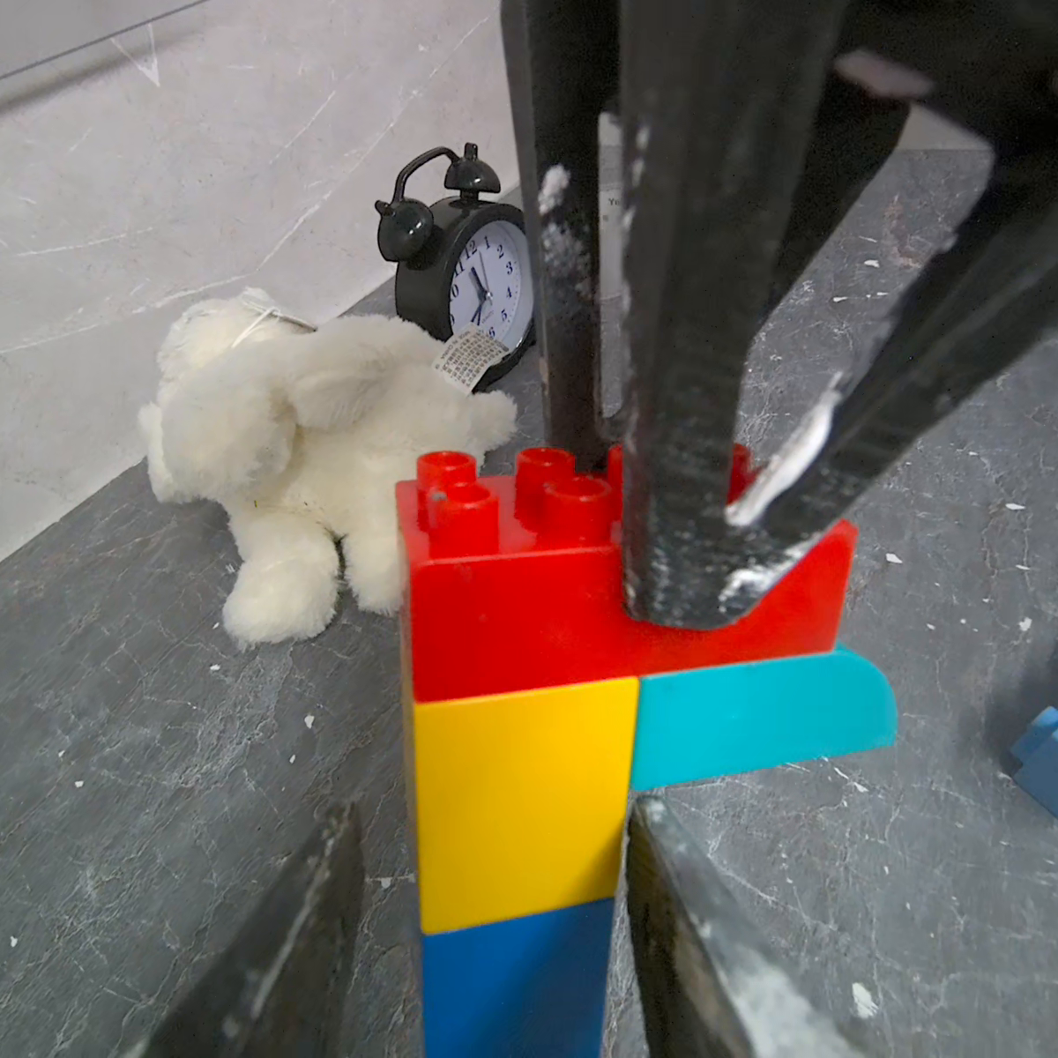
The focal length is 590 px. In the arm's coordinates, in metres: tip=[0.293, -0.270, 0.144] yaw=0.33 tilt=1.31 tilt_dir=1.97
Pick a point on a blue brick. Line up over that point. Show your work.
Blue brick: pixel (517, 980)
Where the gripper would land: (492, 840)
Gap right in the image ≈ 0.001 m
Gap up in the image ≈ -0.015 m
Image right, in the arm's axes = (cos(yaw), sin(yaw)) = (cos(0.33), sin(0.33)) = (0.946, 0.324)
Image up, in the arm's axes = (-sin(yaw), cos(yaw)) = (-0.324, 0.946)
Move = gap right × image right + gap up × image up = 0.001 × (0.946, 0.324) + (-0.015) × (-0.324, 0.946) = (0.006, -0.014) m
Goal = tip + move = (0.293, -0.270) + (0.006, -0.014) = (0.299, -0.284) m
Distance to move = √(0.006² + (-0.014)²) = 0.015 m
Lined up to begin with (within 0.02 m)? 0.015 < 0.02, so yes
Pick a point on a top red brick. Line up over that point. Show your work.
Top red brick: pixel (517, 606)
Where the gripper would land: (492, 840)
Gap right in the image ≈ 0.015 m
Gap up in the image ≈ 0.010 m
Image right, in the arm's axes = (cos(yaw), sin(yaw)) = (cos(0.33), sin(0.33)) = (0.946, 0.324)
Image up, in the arm's axes = (-sin(yaw), cos(yaw)) = (-0.324, 0.946)
Move = gap right × image right + gap up × image up = 0.015 × (0.946, 0.324) + 0.010 × (-0.324, 0.946) = (0.011, 0.014) m
Goal = tip + move = (0.293, -0.270) + (0.011, 0.014) = (0.304, -0.256) m
Distance to move = √(0.011² + 0.014²) = 0.018 m
Lined up to begin with (within 0.02 m)? 0.018 < 0.02, so yes
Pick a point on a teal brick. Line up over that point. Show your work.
Teal brick: pixel (756, 720)
Where the gripper would land: (492, 840)
Gap right in the image ≈ 0.042 m
Gap up in the image ≈ 0.007 m
Image right, in the arm's axes = (cos(yaw), sin(yaw)) = (cos(0.33), sin(0.33)) = (0.946, 0.324)
Image up, in the arm's axes = (-sin(yaw), cos(yaw)) = (-0.324, 0.946)
Move = gap right × image right + gap up × image up = 0.042 × (0.946, 0.324) + 0.007 × (-0.324, 0.946) = (0.037, 0.020) m
Goal = tip + move = (0.293, -0.270) + (0.037, 0.020) = (0.330, -0.250) m
Distance to move = √(0.037² + 0.020²) = 0.042 m
Lined up to begin with (within 0.02 m)? 0.042 ≥ 0.02, so no
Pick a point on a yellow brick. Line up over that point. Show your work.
Yellow brick: pixel (517, 795)
Where the gripper would land: (492, 840)
Gap right in the image ≈ 0.009 m
Gap up in the image ≈ -0.002 m
Image right, in the arm's axes = (cos(yaw), sin(yaw)) = (cos(0.33), sin(0.33)) = (0.946, 0.324)
Image up, in the arm's axes = (-sin(yaw), cos(yaw)) = (-0.324, 0.946)
Move = gap right × image right + gap up × image up = 0.009 × (0.946, 0.324) + (-0.002) × (-0.324, 0.946) = (0.009, 0.001) m
Goal = tip + move = (0.293, -0.270) + (0.009, 0.001) = (0.302, -0.269) m
Distance to move = √(0.009² + 0.001²) = 0.009 m
Lined up to begin with (within 0.02 m)? 0.009 < 0.02, so yes
